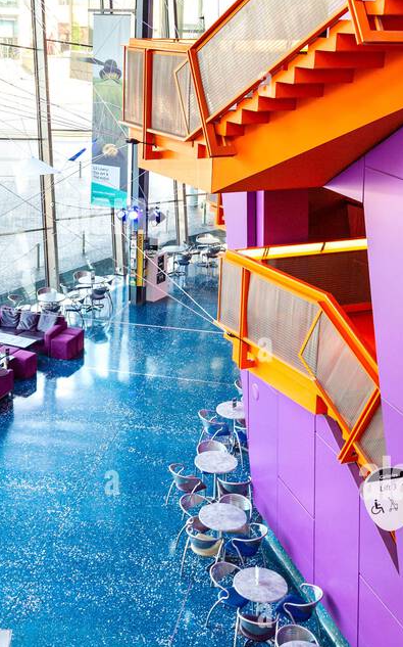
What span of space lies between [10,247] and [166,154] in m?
9.85

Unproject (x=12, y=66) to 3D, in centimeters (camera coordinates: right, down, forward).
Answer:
(-383, -522, 1623)

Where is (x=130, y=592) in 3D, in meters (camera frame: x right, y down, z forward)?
(-0.76, 2.76, 8.72)

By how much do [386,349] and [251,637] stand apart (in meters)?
3.03

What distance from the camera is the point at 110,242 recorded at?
828 inches

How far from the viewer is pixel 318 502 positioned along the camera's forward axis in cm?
862

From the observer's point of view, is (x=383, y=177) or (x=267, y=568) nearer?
(x=383, y=177)

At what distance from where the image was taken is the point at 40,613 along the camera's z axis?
328 inches

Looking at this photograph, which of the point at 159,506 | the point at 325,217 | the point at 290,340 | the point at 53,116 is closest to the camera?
the point at 290,340

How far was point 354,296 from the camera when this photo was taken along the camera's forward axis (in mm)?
10049

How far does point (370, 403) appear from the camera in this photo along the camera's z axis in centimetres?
665

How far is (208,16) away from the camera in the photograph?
32.9 feet

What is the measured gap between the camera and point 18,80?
1646 cm

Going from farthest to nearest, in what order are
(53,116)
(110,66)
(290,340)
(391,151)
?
(53,116)
(110,66)
(290,340)
(391,151)

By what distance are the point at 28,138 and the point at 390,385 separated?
1231 centimetres

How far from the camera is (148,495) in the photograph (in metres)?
10.6

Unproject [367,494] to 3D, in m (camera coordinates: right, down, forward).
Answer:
(1.24, 1.28, 6.54)

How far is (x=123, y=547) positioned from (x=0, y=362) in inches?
213

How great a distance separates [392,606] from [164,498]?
4.00 m

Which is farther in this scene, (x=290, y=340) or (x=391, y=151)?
(x=290, y=340)

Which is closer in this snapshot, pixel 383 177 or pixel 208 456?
pixel 383 177

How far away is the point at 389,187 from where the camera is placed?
6261mm

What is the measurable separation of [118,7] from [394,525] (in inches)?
624
